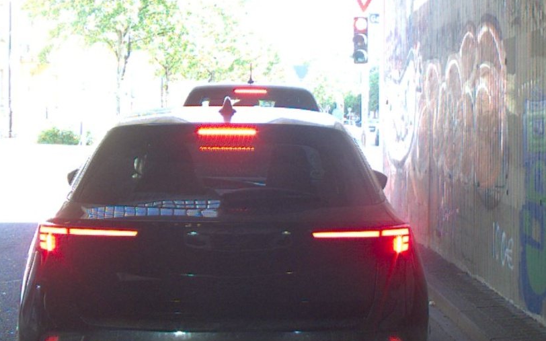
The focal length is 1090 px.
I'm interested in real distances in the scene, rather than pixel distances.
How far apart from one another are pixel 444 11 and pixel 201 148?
6.94m

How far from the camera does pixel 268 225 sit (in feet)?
14.0

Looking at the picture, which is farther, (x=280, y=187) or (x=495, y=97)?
(x=495, y=97)

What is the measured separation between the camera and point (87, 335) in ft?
14.3

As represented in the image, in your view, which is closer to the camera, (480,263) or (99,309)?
(99,309)

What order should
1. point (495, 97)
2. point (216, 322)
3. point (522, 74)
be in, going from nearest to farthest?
point (216, 322)
point (522, 74)
point (495, 97)

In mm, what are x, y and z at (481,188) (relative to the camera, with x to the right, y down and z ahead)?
(1873, 156, 9783)

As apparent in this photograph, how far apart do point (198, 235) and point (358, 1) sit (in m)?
15.7

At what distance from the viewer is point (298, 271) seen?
4406 millimetres

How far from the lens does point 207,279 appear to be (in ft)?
14.3

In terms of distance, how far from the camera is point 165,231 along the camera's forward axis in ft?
14.0

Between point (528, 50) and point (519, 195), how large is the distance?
1068 millimetres

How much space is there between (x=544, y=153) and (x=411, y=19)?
19.6 feet

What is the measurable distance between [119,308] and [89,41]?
57.4 meters

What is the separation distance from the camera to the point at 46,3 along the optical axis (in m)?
55.8

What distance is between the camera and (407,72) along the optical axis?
13722 mm

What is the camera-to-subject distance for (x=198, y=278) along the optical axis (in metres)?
4.23

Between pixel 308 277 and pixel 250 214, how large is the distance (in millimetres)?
334

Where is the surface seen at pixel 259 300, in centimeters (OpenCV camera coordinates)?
(-6, 51, 446)

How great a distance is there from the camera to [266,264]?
4.32 metres

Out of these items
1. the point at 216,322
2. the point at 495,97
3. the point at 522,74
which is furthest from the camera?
the point at 495,97

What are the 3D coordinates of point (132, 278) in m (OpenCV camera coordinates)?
(-0.56, 0.41, 4.36)
